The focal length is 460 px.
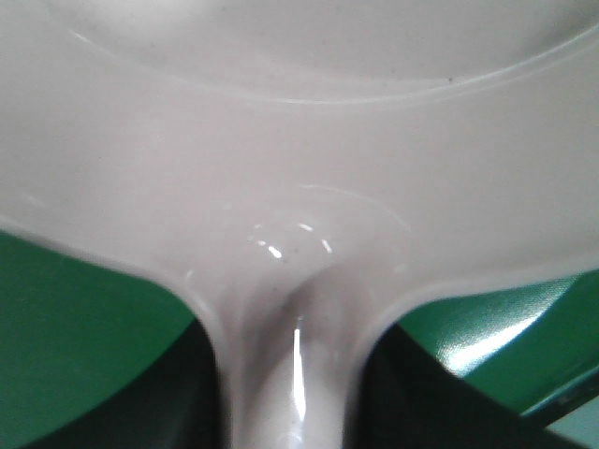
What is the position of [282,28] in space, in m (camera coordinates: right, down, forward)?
(-0.001, -0.044, 0.116)

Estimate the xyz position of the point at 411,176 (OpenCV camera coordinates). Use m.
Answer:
(0.031, -0.007, 0.118)

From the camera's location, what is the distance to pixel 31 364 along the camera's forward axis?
9.59 inches

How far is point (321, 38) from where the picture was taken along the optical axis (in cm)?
11.6

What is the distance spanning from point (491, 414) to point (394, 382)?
15 mm

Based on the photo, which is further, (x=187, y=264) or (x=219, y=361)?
(x=187, y=264)

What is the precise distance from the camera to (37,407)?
268mm

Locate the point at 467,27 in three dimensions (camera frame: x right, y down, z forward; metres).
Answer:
(0.044, -0.043, 0.113)

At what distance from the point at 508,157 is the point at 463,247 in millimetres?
26

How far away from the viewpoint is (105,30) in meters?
0.12

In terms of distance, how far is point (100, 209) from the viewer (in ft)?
0.39

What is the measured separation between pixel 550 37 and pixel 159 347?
0.20 m

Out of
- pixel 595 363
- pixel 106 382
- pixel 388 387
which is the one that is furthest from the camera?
pixel 106 382

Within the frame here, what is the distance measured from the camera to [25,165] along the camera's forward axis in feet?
0.38

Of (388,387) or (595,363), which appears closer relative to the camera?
(388,387)

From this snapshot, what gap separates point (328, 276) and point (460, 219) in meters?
0.04

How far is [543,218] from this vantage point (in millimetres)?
112

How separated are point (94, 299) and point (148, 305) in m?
0.03

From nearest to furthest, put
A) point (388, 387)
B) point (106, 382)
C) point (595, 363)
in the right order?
point (388, 387), point (595, 363), point (106, 382)

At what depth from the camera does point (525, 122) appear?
11.6cm

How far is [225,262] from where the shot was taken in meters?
0.11

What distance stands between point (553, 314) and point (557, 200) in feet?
0.33
